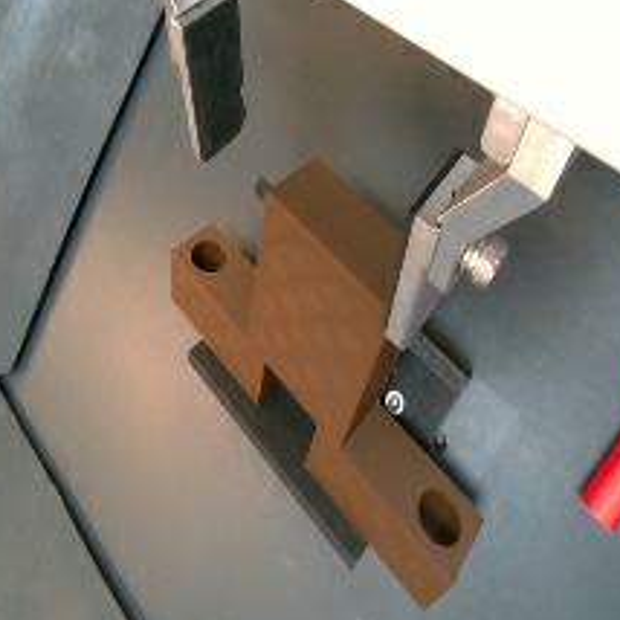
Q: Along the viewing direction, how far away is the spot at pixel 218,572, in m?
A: 0.278
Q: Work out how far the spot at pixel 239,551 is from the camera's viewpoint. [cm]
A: 27.3
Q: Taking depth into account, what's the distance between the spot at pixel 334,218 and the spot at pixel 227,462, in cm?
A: 15.7
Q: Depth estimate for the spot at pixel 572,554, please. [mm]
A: 213
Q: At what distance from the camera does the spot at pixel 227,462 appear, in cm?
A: 27.8
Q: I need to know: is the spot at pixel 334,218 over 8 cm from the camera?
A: yes
